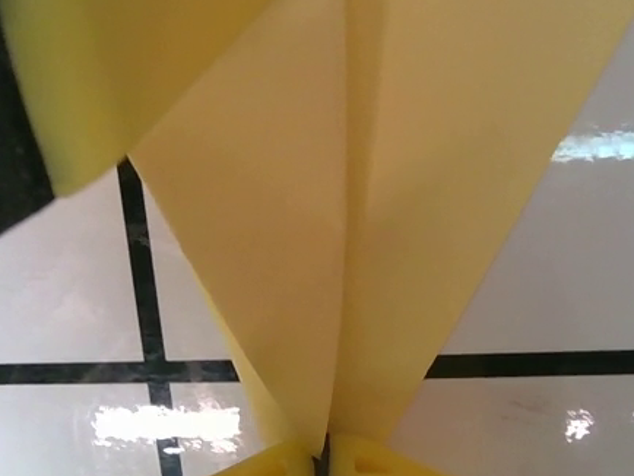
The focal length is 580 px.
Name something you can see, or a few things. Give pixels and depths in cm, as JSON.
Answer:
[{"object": "desk", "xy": [602, 253], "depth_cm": 8.4}]

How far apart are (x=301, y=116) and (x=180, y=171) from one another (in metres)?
0.02

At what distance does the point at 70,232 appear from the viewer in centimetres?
9.5

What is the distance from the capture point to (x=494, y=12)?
74 millimetres

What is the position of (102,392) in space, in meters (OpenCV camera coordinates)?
(-0.038, 0.027, 0.100)

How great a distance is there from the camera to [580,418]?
8.9cm

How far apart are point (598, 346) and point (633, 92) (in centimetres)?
3.7

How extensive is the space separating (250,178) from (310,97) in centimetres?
1.4

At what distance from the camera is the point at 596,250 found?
0.276 feet

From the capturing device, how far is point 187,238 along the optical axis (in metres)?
0.09

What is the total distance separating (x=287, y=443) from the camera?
0.09 meters

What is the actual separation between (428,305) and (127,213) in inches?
1.96

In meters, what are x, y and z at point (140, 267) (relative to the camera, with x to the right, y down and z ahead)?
(-0.029, 0.005, 0.095)

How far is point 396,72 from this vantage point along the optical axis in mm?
77

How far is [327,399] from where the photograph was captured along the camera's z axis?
0.295 feet
